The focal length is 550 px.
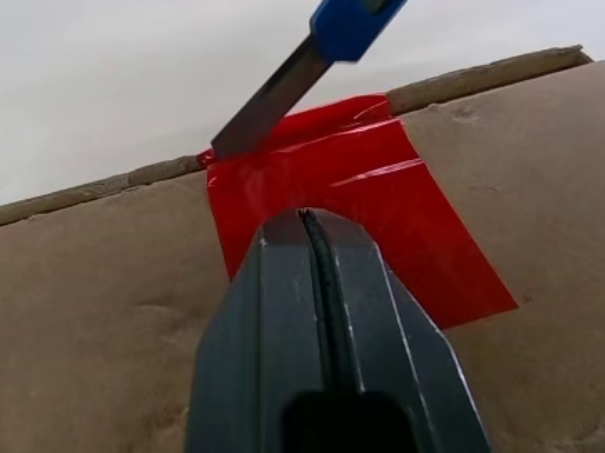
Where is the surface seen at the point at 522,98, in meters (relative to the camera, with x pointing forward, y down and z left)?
(0.124, -0.029, -0.049)

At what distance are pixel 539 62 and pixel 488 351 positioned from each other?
0.081 m

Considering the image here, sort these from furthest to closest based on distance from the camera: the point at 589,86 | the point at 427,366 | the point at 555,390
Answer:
the point at 589,86
the point at 555,390
the point at 427,366

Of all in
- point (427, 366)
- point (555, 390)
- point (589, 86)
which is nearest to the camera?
point (427, 366)

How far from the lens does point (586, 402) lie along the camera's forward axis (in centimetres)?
8.6

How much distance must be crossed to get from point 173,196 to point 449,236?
0.055 m

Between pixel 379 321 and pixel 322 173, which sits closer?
pixel 379 321

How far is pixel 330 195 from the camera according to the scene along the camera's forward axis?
0.362 feet

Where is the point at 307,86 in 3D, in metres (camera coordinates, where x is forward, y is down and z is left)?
(0.109, -0.028, -0.001)

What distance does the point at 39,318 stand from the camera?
0.097m

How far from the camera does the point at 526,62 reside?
0.136m

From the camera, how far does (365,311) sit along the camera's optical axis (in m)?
0.065

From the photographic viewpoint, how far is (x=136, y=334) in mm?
92

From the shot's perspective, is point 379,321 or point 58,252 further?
point 58,252

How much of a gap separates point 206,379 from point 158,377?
0.027 meters

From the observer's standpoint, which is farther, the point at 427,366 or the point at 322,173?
the point at 322,173

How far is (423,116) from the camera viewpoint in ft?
0.403

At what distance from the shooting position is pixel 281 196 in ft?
0.362

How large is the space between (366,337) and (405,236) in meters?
0.045

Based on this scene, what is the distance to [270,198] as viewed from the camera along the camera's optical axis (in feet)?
0.361

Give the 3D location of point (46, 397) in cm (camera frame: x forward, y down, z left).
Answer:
(9.0, 2.9, 4.3)

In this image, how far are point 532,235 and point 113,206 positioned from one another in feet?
0.267

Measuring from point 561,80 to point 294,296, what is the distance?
9.6 cm
